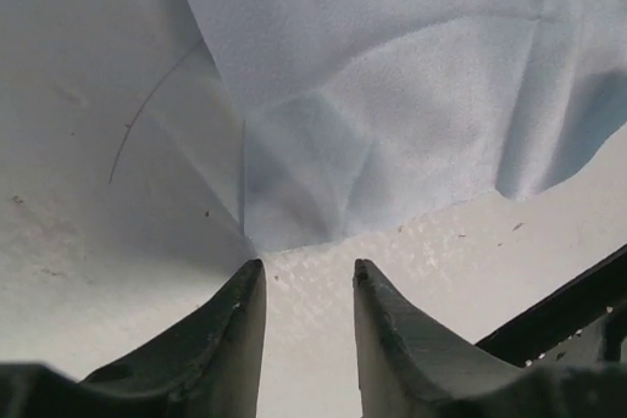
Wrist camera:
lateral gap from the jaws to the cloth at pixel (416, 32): Right by 2.7 centimetres
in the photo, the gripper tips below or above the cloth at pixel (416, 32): Below
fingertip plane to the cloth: 3.3 centimetres
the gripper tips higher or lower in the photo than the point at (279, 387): Higher
